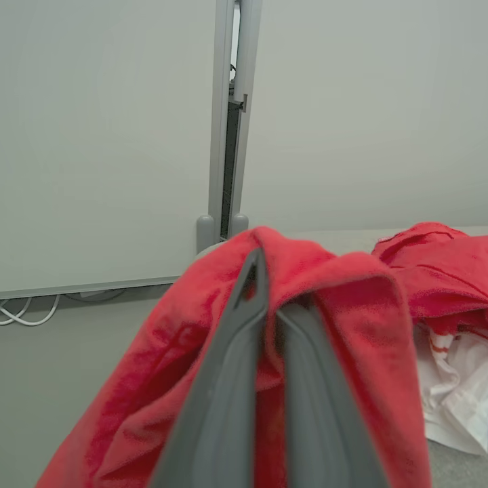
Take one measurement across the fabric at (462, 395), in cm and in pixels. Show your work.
Actual span ≈ 7.6 cm
Opposite edges: (450, 446), (478, 335)
Apparent span = √((478 − 450)² + (446 − 335)²) = 114 px
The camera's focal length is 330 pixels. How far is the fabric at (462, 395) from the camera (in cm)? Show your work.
Distance from the camera = focal length × actual span / apparent span = 330 × 7.6 / 114 = 22.0 cm
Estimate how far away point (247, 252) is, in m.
0.10
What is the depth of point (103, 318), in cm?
76.5
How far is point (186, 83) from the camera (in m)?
0.60
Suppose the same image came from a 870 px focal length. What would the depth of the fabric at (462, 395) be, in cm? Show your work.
Distance from the camera = focal length × actual span / apparent span = 870 × 7.6 / 114 = 58.0 cm
